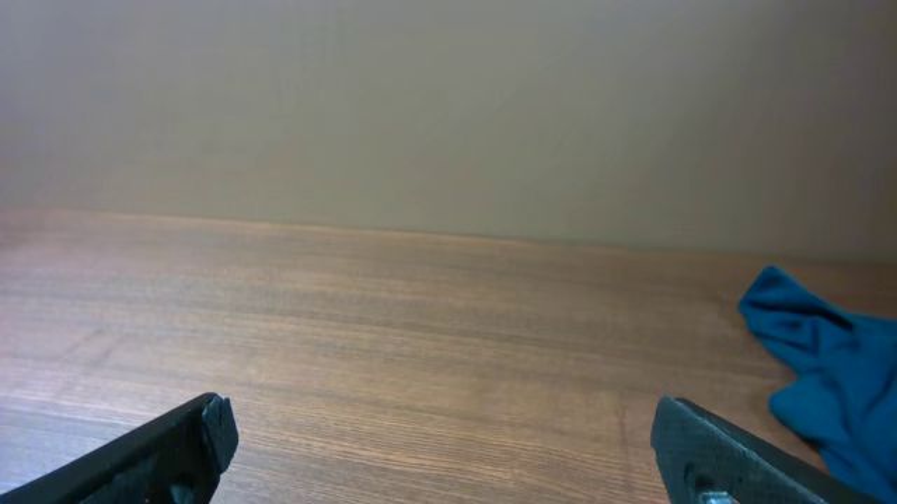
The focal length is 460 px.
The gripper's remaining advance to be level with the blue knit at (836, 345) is 24.7 cm.
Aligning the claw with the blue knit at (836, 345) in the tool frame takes 33.3 cm to the right and 16.2 cm down.
